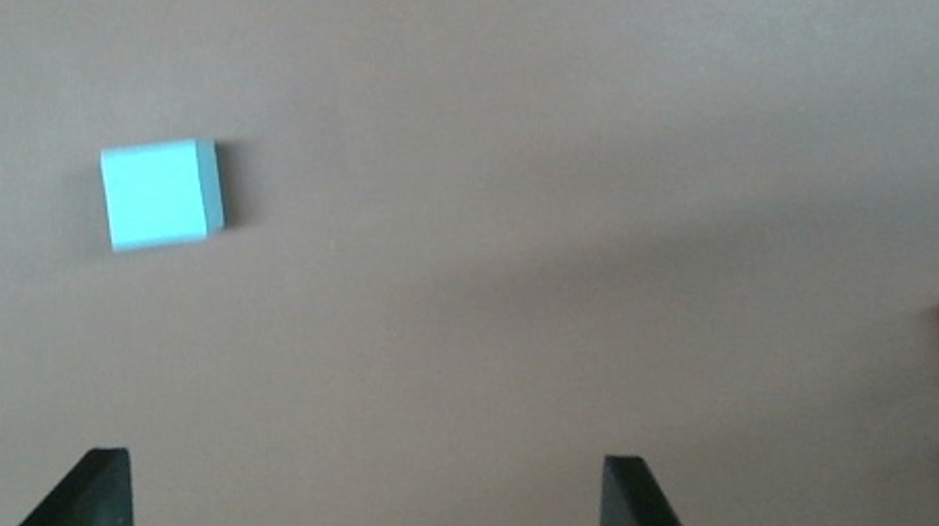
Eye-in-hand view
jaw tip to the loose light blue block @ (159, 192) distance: 36 cm
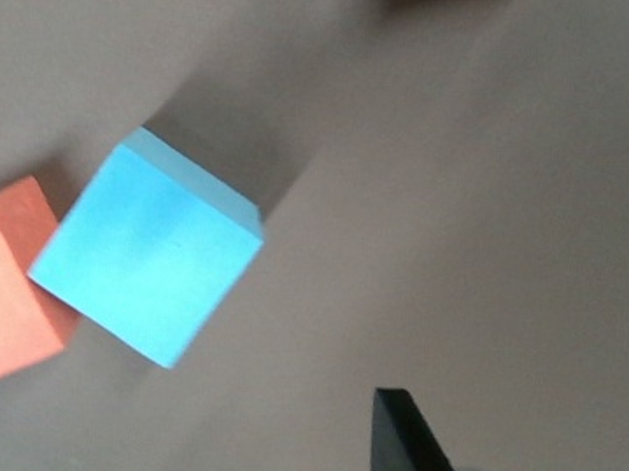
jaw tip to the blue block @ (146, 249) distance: 8 cm
